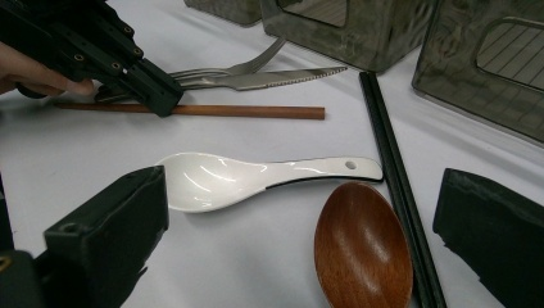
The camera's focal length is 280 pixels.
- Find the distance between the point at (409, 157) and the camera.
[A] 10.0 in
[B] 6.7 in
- B
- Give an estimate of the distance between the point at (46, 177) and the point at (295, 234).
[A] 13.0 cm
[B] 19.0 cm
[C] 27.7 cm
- B
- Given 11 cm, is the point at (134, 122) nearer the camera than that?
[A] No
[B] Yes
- A
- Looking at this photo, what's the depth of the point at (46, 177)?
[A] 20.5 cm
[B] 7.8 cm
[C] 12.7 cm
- A
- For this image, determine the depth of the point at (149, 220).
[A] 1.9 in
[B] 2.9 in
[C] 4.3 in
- B
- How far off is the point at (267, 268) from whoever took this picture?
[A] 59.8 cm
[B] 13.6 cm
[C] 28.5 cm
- B
